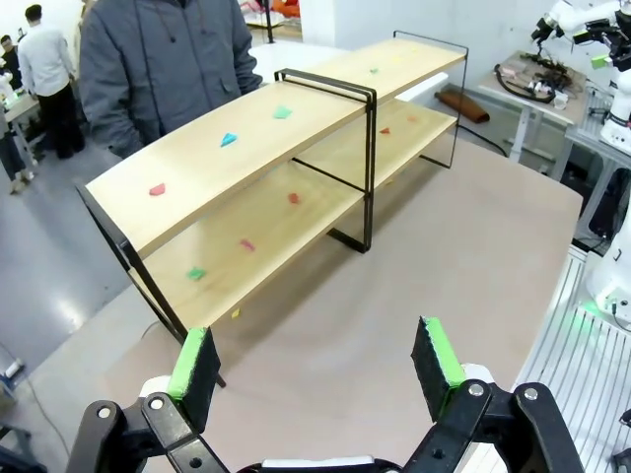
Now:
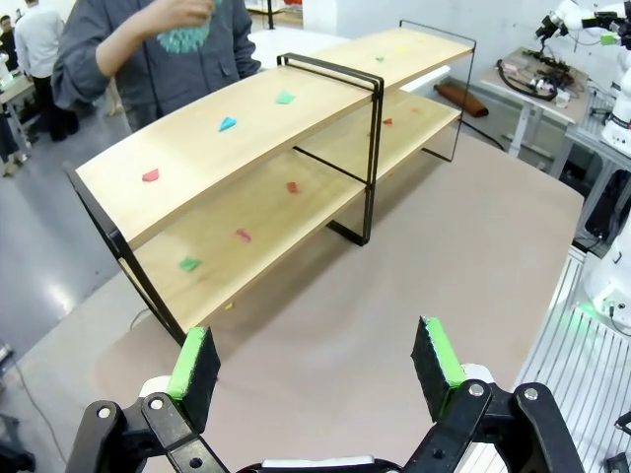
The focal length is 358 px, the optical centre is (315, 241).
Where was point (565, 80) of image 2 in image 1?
[563, 81]
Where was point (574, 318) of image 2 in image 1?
[577, 317]
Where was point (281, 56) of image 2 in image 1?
[278, 72]
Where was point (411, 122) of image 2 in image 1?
[408, 131]
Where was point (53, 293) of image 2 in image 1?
[63, 308]
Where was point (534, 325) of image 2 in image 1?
[535, 324]
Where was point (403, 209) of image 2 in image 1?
[403, 216]
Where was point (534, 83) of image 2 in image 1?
[532, 86]
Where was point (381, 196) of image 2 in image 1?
[381, 204]
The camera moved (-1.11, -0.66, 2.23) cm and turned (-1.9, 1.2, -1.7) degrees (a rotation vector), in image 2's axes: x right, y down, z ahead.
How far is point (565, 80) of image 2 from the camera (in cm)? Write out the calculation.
Same point in image 1: (563, 81)
Lens distortion: too large to triangulate
Depth ≈ 171.3 cm
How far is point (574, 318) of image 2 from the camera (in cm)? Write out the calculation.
Same point in image 1: (577, 317)
Lens distortion: too large to triangulate
Depth ≈ 74.4 cm
